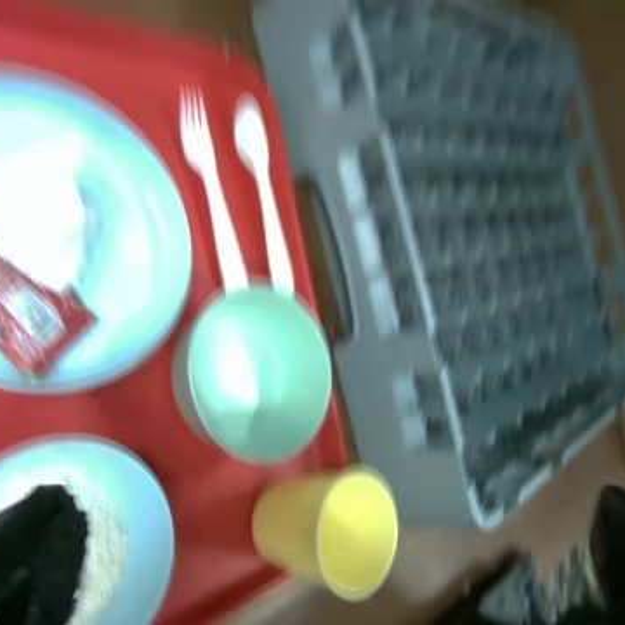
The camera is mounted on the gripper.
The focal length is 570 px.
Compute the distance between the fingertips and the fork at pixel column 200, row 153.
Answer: About 0.373 m
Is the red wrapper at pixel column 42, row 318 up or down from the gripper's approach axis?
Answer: Down
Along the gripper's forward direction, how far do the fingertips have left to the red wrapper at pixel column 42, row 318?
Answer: About 0.216 m
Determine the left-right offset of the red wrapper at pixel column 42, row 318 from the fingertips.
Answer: Left 0.169 m
